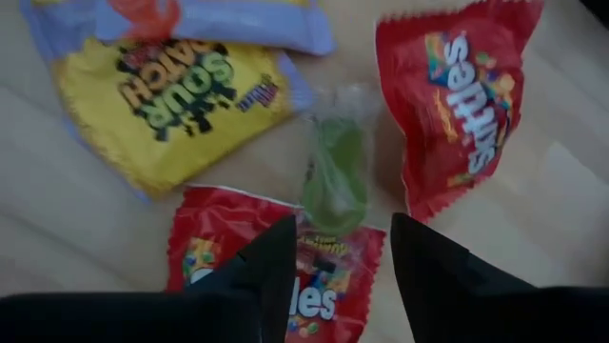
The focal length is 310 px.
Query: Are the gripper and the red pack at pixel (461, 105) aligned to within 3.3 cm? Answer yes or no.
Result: no
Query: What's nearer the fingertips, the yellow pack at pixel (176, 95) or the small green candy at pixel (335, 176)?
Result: small green candy
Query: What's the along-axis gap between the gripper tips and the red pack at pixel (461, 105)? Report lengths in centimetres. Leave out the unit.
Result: 1.3
